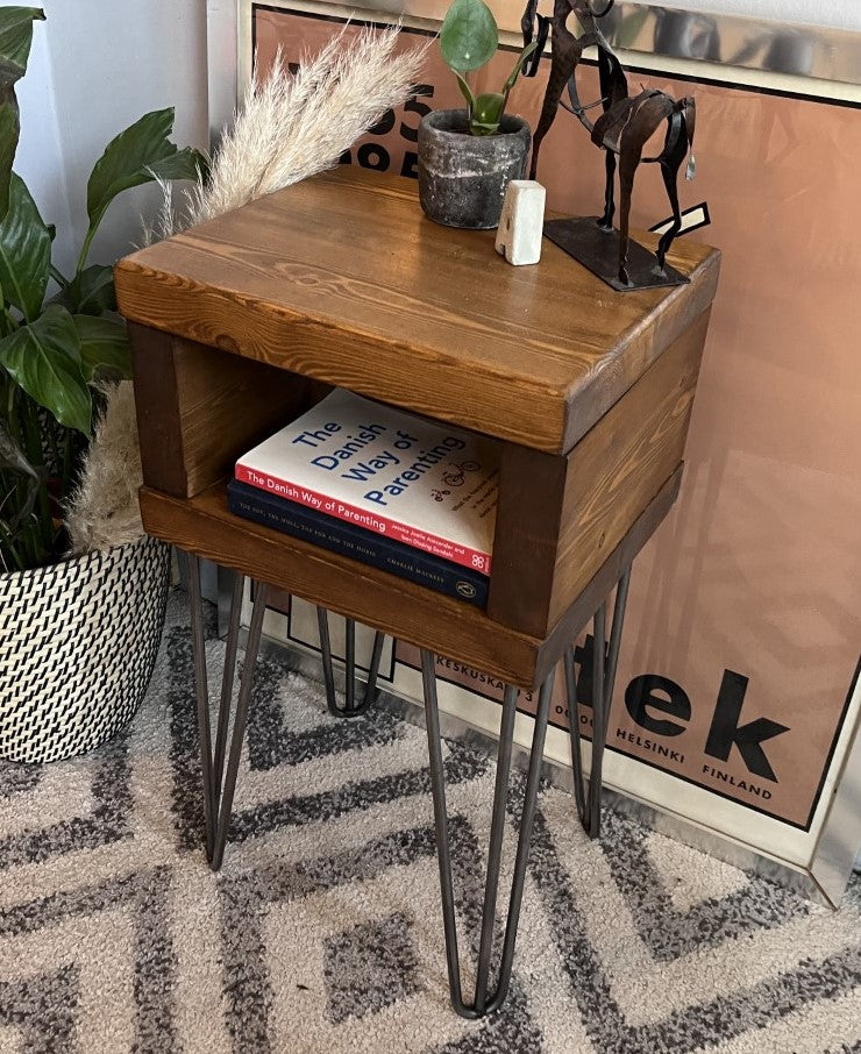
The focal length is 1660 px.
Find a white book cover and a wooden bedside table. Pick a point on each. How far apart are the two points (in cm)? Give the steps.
White book cover: pixel (385, 475), depth ~ 136.5 cm
Wooden bedside table: pixel (441, 364), depth ~ 119.4 cm
Difference in the image plane ~ 8.7 cm
Depth difference = 136.5 - 119.4 = 17.1 cm
Straight-line distance = sqrt(difference in the image plane**2 + depth difference**2) = sqrt(8.7**2 + 17.1**2) = 19.2 cm
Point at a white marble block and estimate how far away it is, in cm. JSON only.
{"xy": [521, 222], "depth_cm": 129.8}
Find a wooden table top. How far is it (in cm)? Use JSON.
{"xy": [413, 310], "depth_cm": 124.5}
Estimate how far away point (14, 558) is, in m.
1.671
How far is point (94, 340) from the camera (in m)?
1.507
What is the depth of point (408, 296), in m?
1.265
